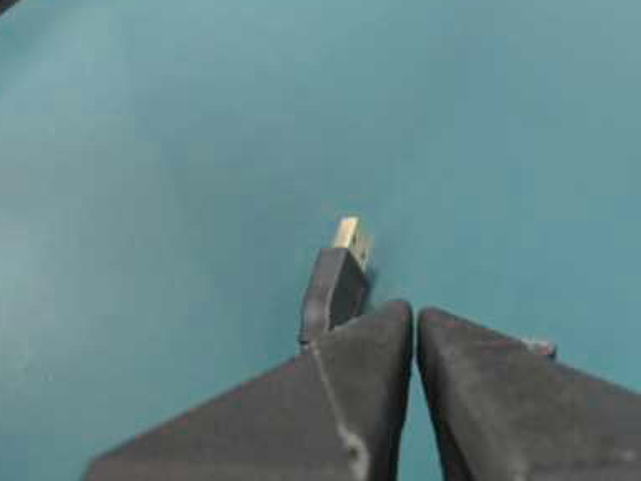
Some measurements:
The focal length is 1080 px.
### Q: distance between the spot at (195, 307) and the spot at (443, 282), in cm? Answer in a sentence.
That's roughly 7.0 centimeters.

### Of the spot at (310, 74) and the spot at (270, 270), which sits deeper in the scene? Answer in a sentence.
My answer is the spot at (310, 74).

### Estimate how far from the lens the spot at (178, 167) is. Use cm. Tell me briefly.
Around 31.0 centimeters.

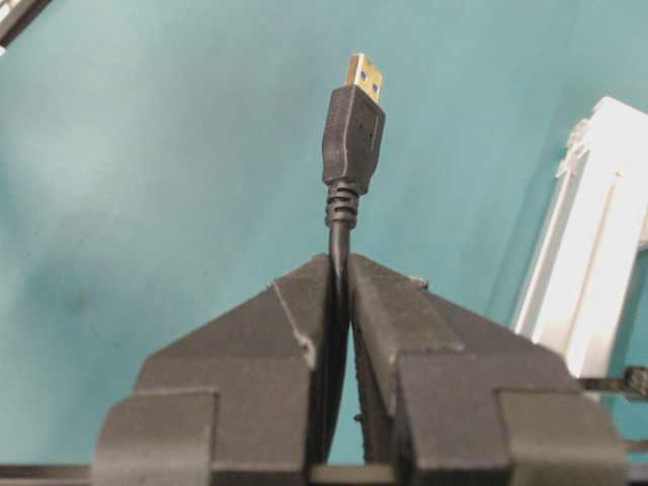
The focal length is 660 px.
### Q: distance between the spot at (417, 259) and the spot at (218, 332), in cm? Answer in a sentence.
That's roughly 18.3 centimeters.

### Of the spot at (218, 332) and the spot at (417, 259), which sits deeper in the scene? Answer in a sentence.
My answer is the spot at (417, 259).

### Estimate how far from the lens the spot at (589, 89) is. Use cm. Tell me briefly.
Around 32.8 centimeters.

